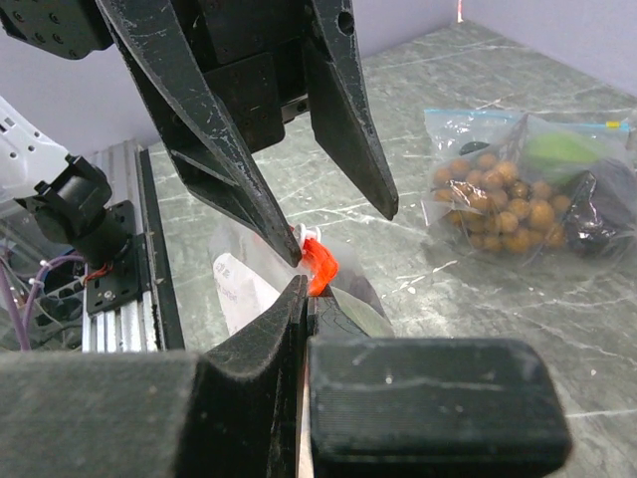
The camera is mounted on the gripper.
Q: What are the camera-frame x, y, z coordinates of the white label, in millimeters? The axes are x right, y down, z forward.
A: -44, 33, 218
